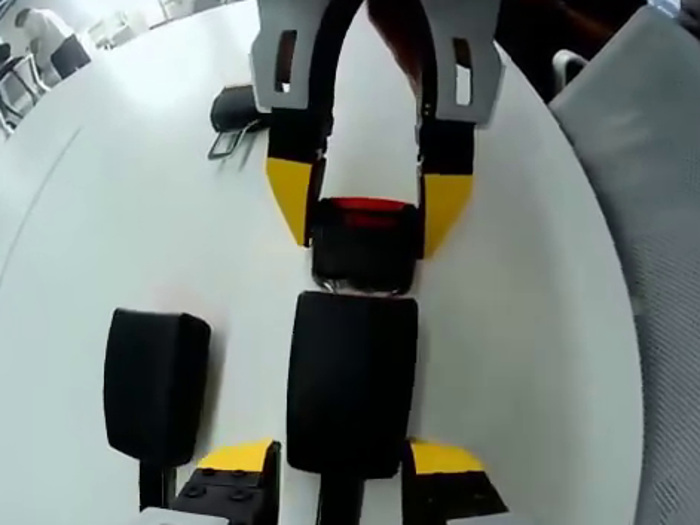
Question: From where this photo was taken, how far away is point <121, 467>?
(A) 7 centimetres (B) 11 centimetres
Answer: (B) 11 centimetres

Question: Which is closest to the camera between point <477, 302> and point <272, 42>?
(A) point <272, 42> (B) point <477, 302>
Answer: (A) point <272, 42>

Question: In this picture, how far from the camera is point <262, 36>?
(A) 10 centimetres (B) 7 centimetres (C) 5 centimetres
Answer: (A) 10 centimetres

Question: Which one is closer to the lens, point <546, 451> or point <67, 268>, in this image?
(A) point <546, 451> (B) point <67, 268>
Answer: (A) point <546, 451>

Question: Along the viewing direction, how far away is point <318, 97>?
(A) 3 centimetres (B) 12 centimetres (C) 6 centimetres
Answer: (B) 12 centimetres

